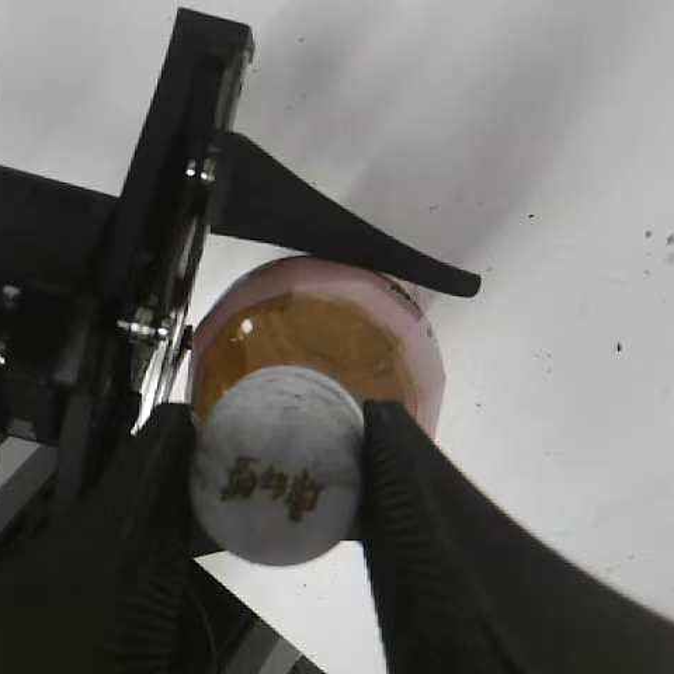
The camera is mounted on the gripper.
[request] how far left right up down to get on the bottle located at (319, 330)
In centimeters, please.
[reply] right by 0.9 and up by 1.1
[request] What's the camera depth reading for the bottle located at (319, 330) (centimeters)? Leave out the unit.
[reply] 14.2
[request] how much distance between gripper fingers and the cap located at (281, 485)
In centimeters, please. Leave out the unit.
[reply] 1.7
